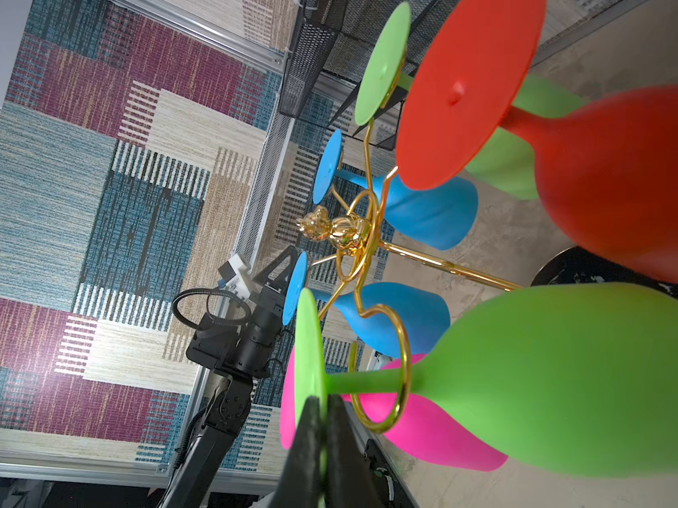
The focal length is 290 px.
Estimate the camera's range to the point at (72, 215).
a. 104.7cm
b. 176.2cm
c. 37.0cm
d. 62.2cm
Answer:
d
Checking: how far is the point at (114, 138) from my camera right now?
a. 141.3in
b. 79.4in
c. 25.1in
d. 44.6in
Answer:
c
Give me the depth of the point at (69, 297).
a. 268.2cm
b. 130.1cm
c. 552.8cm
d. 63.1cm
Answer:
d
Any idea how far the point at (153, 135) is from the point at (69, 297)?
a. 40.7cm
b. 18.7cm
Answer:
a
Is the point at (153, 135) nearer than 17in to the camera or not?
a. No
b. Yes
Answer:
a
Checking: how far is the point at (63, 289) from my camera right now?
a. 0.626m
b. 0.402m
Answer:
a
